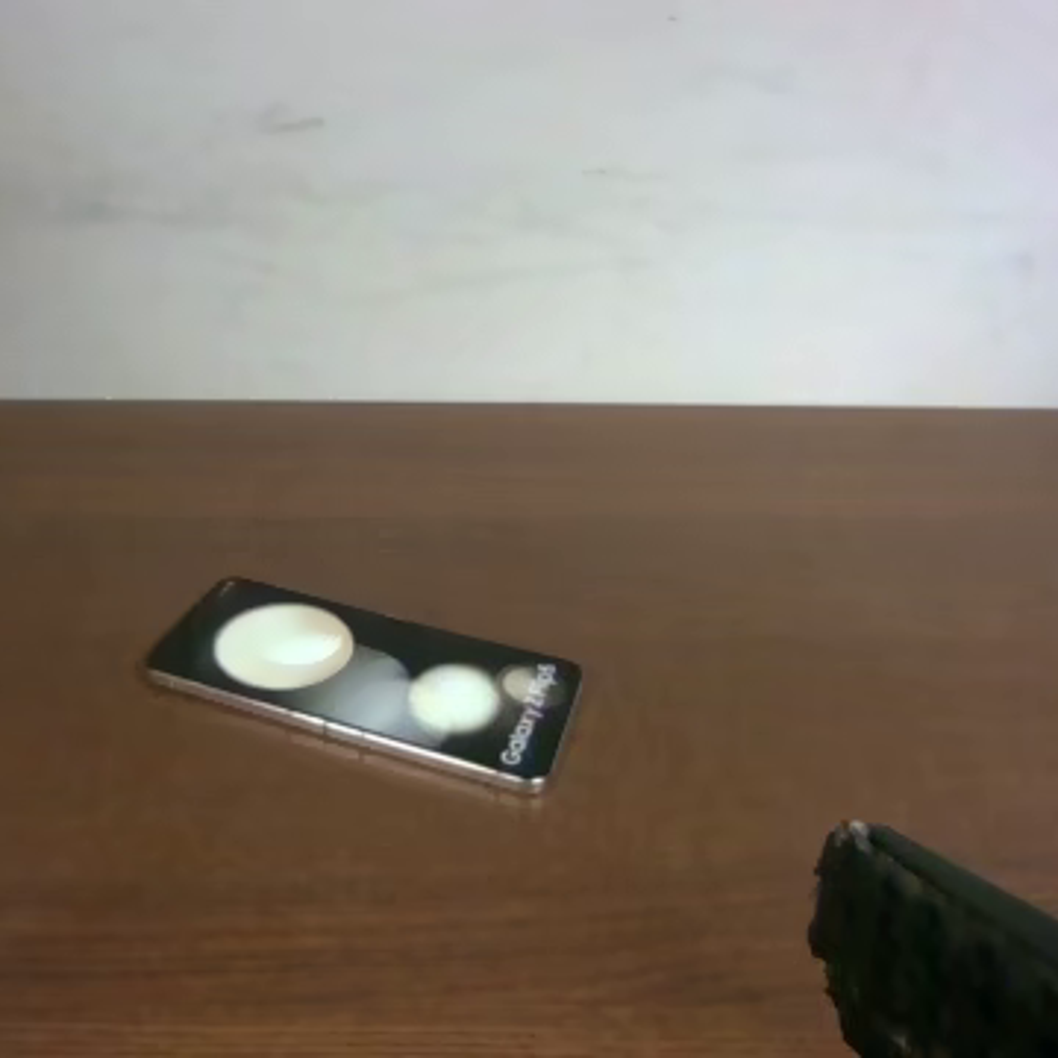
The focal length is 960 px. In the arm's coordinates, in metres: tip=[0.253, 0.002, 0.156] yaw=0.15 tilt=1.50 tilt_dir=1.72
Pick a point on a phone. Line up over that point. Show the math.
Phone: at (430, 695)
Spot straight below the gripper: below the picture
Error right in the picture ≈ 0.015 m
Error up in the picture ≈ 0.223 m
Picture right, in the arm's axes = (cos(yaw), sin(yaw)) = (cos(0.15), sin(0.15)) = (0.989, 0.149)
Picture up, in the arm's axes = (-sin(yaw), cos(yaw)) = (-0.149, 0.989)
Move = error right * picture right + error up * picture up = 0.015 * (0.989, 0.149) + 0.223 * (-0.149, 0.989) = (-0.018, 0.223) m
Target = tip + move = (0.253, 0.002) + (-0.018, 0.223) = (0.235, 0.225) m
Length of the move = sqrt((-0.018)^2 + 0.223^2) = 0.224 m
Lined up already (within 0.02 m)? 0.224 >= 0.02, so no
